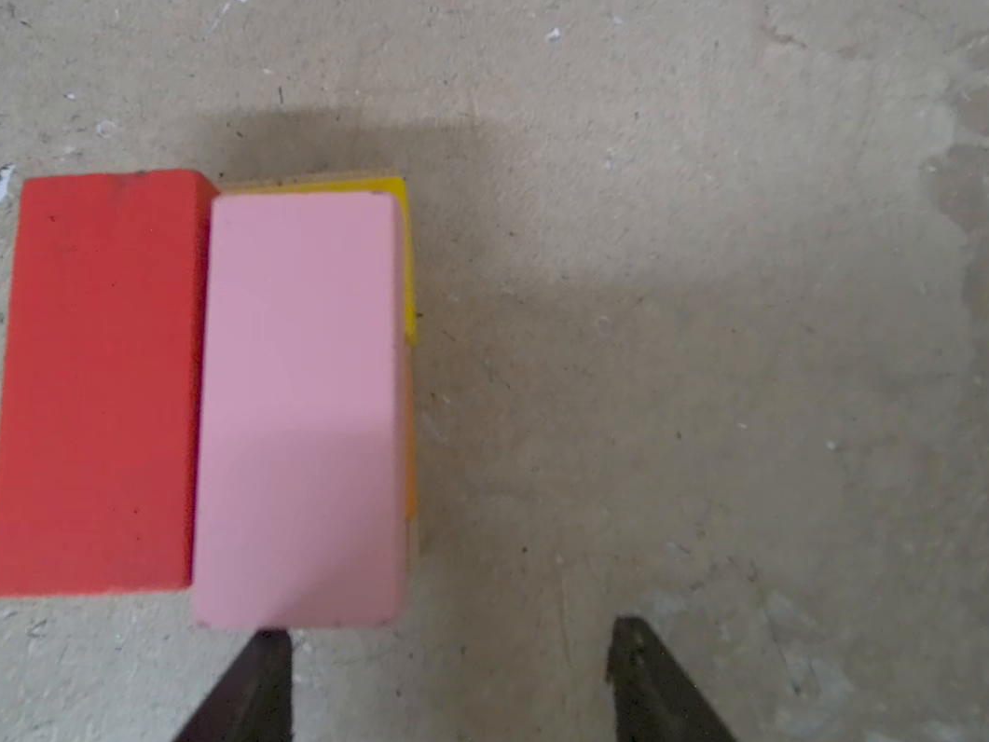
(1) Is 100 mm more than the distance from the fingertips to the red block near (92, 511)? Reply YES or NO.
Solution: YES.
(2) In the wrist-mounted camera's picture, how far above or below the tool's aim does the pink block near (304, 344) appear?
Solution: 40 mm up.
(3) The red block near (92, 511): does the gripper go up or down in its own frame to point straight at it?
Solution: Up.
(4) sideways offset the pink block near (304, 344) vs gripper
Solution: 20 mm to the left.
